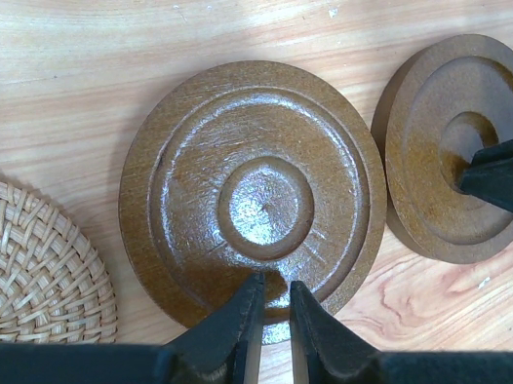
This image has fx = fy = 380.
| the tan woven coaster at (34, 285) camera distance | 4.9 inches |
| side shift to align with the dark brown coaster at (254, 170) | left: 0.3 inches |
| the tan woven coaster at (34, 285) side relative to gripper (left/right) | left |
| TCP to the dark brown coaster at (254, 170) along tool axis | 1.3 inches |
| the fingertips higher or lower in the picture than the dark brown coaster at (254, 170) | lower |
